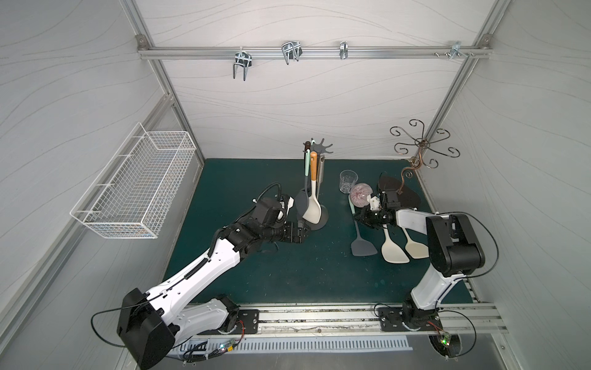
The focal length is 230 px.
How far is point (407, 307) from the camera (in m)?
0.671
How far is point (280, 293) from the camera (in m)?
0.811
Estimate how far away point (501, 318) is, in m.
0.762
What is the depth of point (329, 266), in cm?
87.5
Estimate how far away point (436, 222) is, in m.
0.525
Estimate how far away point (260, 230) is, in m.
0.580
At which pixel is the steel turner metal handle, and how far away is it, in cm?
(321, 161), 70.4 cm
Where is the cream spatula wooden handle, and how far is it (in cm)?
(391, 252), 88.7 cm
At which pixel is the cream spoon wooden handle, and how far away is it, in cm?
(313, 215), 89.5 cm
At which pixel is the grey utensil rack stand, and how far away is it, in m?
(319, 148), 0.715 m
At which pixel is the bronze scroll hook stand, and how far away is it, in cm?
(418, 139), 86.7 cm
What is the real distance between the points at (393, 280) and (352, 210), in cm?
31.9
